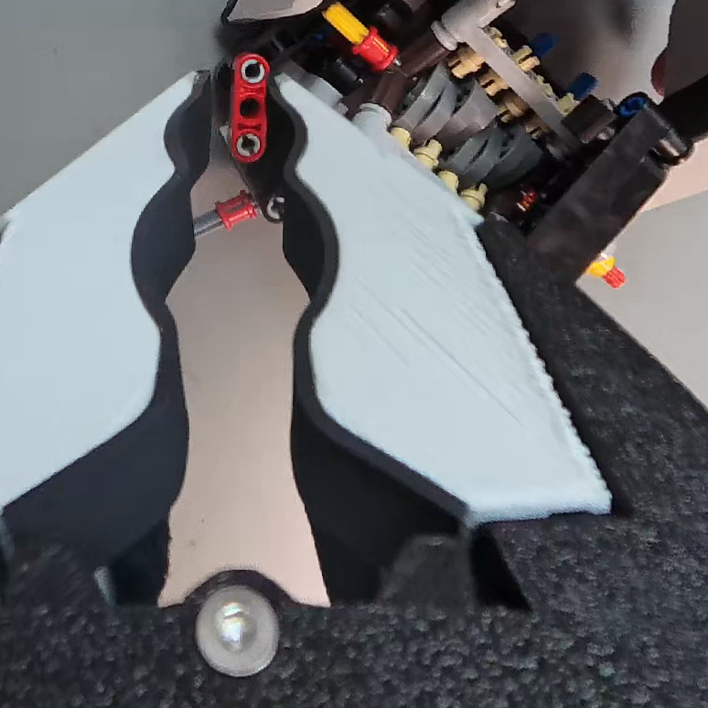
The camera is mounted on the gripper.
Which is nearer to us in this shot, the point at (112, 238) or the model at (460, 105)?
Looks like the point at (112, 238).
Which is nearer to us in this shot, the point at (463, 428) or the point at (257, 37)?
Looks like the point at (463, 428).
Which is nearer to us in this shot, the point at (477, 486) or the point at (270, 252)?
Looks like the point at (477, 486).
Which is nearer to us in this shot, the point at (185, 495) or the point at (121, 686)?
Looks like the point at (121, 686).
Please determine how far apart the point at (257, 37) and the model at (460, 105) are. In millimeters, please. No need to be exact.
It comes to 48 mm.
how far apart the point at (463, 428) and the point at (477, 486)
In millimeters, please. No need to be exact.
Around 6 mm.
